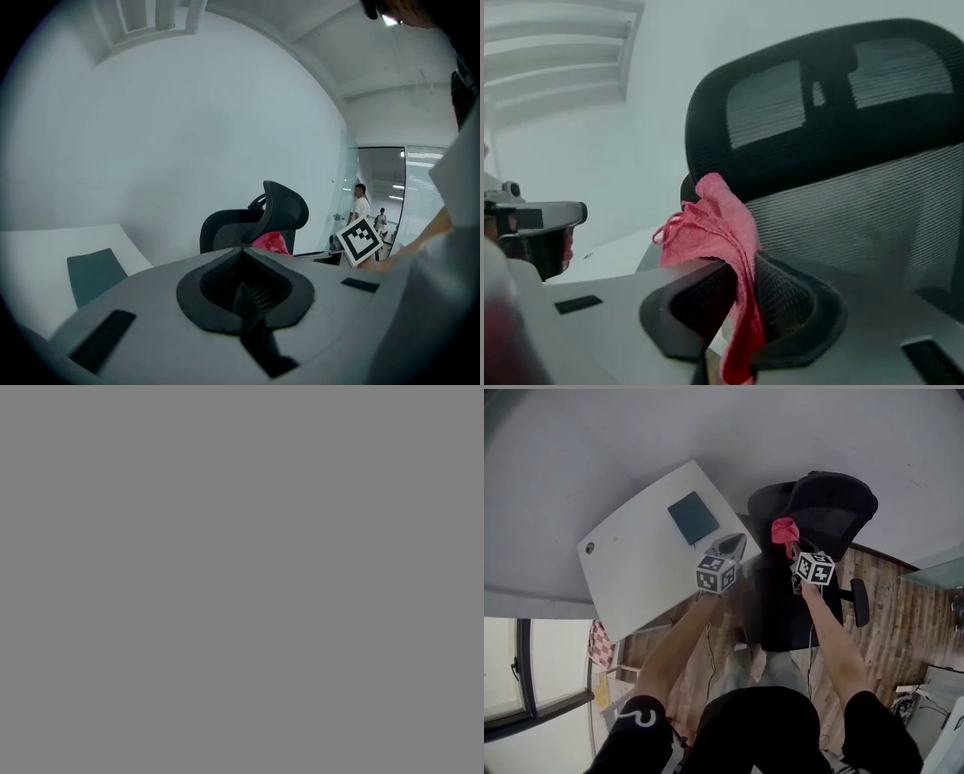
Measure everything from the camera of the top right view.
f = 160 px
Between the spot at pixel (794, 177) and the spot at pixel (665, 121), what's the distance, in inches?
31.0 in
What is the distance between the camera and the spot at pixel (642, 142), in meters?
0.972 m
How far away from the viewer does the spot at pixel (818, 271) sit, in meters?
0.065 m
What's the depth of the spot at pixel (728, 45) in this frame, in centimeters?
42.2 cm
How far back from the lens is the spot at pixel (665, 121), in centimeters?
75.7 cm
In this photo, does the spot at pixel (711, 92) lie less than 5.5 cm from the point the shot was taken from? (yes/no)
no
